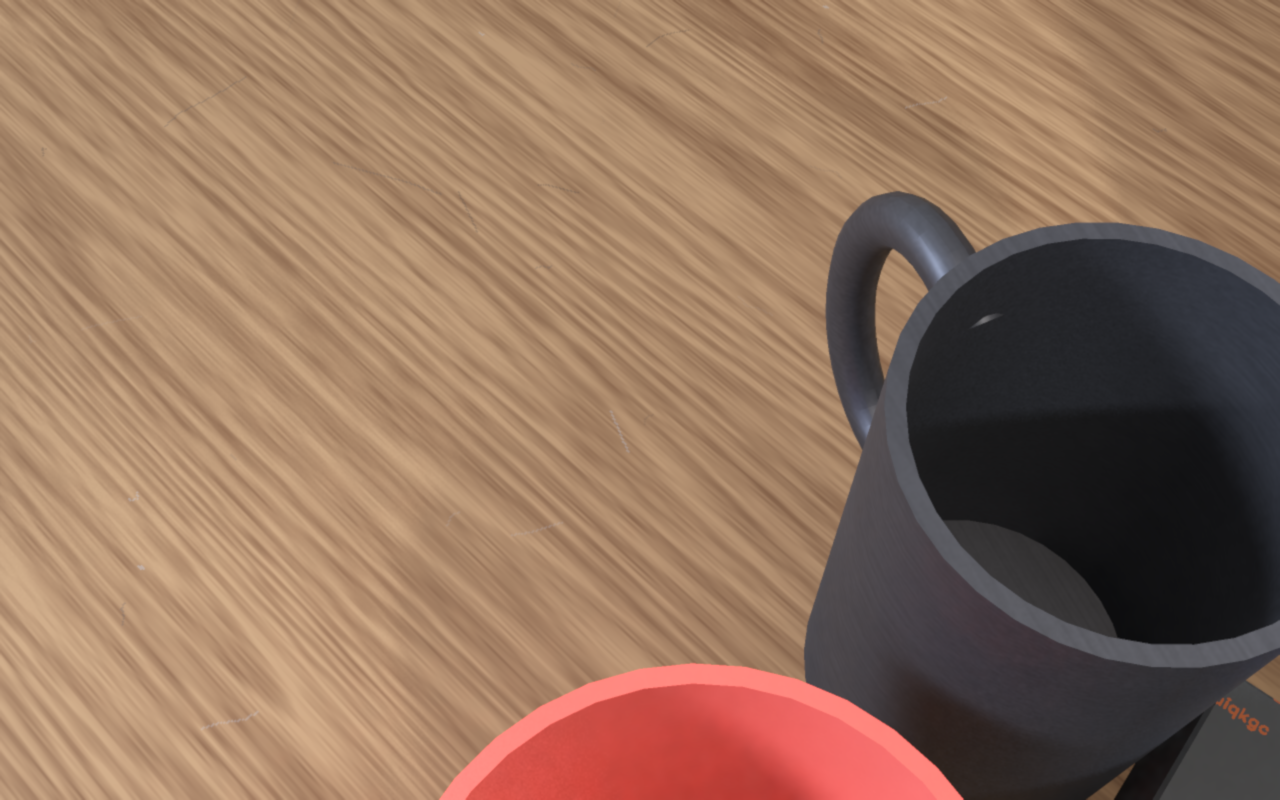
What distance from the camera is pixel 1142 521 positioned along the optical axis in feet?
0.855

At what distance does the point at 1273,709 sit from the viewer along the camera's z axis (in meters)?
0.242

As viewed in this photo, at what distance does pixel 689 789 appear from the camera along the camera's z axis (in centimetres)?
23.2

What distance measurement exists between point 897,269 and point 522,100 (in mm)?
108

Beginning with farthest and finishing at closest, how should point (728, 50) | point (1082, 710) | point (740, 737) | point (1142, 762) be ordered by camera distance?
1. point (728, 50)
2. point (1142, 762)
3. point (740, 737)
4. point (1082, 710)

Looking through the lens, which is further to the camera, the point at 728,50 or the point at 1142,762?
the point at 728,50

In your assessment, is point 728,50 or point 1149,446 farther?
point 728,50

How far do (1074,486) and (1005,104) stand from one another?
13.0 centimetres

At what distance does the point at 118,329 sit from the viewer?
0.328m

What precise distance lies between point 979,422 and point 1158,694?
81 mm

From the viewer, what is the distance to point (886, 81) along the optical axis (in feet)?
1.190

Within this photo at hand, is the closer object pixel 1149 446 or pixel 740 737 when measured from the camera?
pixel 740 737

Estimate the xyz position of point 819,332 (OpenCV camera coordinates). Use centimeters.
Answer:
(4.3, -1.6, 32.6)

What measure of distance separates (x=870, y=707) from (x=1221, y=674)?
0.075 m

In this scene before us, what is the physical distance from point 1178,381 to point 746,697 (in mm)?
91

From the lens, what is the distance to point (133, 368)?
1.059ft

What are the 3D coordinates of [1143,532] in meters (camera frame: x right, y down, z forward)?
(0.097, 0.025, 0.262)

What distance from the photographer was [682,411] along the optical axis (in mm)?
317

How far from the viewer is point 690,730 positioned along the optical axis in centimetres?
21.3

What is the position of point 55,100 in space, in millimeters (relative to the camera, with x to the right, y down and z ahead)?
(-154, -79, 361)

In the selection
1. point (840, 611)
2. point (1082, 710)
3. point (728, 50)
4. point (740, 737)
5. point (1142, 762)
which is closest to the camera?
point (1082, 710)

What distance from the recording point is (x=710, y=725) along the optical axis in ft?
0.692

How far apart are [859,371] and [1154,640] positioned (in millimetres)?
78
